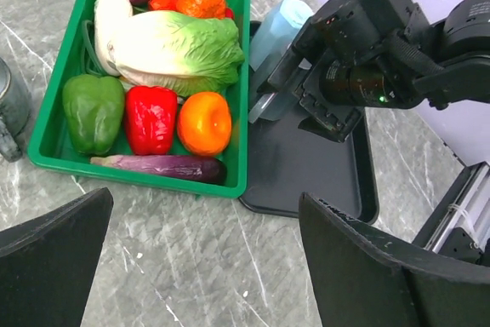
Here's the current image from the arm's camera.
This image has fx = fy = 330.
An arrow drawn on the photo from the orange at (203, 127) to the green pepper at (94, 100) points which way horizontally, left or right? Left.
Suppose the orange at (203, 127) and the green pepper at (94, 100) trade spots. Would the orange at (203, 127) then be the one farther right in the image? No.
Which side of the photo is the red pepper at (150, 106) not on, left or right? Right.
